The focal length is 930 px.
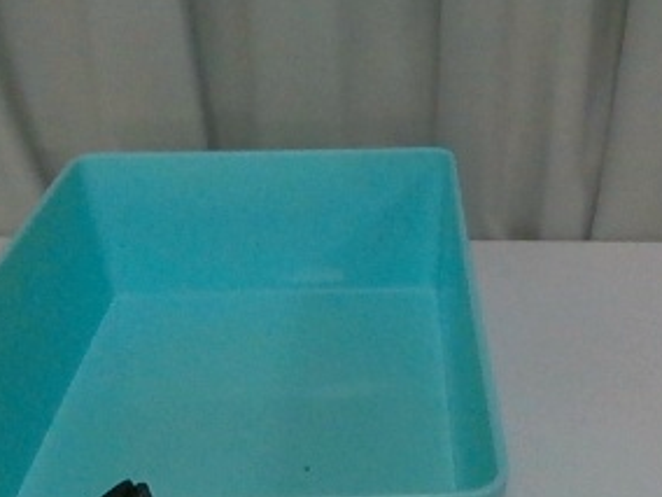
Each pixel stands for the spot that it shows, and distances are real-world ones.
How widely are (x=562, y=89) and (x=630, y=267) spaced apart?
149mm

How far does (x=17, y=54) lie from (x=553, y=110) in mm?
347

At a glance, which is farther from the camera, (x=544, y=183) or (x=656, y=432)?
(x=544, y=183)

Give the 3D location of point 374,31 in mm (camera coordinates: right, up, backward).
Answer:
(29, 138, -601)

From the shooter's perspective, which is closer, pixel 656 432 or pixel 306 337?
pixel 656 432

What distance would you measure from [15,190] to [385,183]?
265mm

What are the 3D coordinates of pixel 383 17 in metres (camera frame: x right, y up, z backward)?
(0.035, 0.146, -0.597)

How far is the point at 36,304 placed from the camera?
0.527m

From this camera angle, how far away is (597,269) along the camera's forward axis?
26.01 inches

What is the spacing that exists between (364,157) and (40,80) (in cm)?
22.3

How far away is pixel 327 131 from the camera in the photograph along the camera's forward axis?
0.636 m

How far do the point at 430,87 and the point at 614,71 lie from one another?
0.121m

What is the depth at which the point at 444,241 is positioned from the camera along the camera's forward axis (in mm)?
557

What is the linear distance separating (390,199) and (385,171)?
0.020 metres

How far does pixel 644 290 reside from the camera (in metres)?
0.634

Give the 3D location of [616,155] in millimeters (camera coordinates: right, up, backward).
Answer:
(194, 63, -619)

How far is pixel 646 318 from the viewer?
1.966ft

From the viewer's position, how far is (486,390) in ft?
1.149

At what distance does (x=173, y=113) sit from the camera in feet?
2.044

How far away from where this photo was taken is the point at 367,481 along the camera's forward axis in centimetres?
46.8
